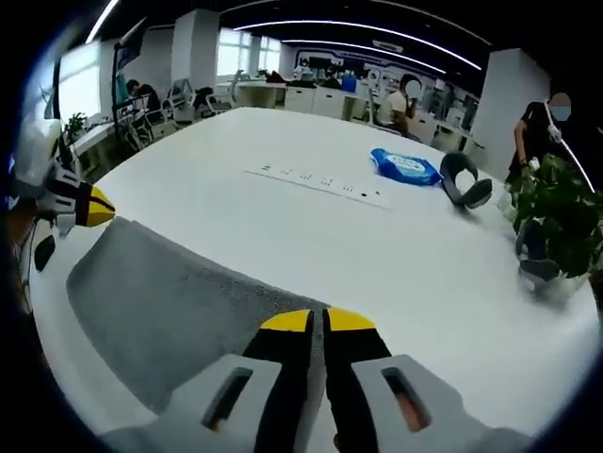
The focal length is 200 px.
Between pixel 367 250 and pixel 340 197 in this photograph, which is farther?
pixel 340 197

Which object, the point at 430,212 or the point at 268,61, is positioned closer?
the point at 430,212

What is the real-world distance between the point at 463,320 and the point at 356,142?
55.5cm

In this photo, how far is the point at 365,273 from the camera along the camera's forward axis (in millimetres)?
228

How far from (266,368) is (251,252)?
0.189 meters

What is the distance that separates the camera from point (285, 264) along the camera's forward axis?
0.737 ft

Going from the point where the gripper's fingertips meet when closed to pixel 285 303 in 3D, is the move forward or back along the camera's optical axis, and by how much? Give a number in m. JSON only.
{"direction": "forward", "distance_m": 0.060}

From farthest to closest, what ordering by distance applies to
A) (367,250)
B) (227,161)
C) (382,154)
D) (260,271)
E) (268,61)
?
(268,61) > (382,154) > (227,161) > (367,250) > (260,271)

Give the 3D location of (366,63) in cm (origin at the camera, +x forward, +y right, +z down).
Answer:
(424.1, 154.2, -447.5)

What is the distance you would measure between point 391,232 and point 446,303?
5.35 inches

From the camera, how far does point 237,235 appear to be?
9.79 inches

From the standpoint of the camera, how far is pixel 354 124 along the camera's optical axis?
78.4cm

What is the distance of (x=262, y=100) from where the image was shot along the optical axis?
3055 mm

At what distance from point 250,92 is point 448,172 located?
3263mm

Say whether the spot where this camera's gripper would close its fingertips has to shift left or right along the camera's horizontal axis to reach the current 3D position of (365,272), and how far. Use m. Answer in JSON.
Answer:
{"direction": "right", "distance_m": 0.053}

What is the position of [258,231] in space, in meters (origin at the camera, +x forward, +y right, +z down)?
(0.259, -0.071, 0.015)

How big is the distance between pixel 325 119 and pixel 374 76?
215.26 inches

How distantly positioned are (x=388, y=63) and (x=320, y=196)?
245.78 inches

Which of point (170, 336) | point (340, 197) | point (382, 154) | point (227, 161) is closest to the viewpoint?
point (170, 336)

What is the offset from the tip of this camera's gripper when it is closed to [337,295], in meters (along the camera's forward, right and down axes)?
(0.075, 0.016, 0.025)

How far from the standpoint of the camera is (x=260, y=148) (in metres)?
0.465

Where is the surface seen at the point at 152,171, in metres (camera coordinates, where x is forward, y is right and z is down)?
(0.353, -0.383, -0.118)

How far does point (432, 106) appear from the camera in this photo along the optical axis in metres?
2.335

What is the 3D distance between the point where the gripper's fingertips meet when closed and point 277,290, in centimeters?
8.7

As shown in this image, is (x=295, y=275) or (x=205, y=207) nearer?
(x=295, y=275)

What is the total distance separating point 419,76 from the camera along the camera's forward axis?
403.3 cm

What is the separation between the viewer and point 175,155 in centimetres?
41.9
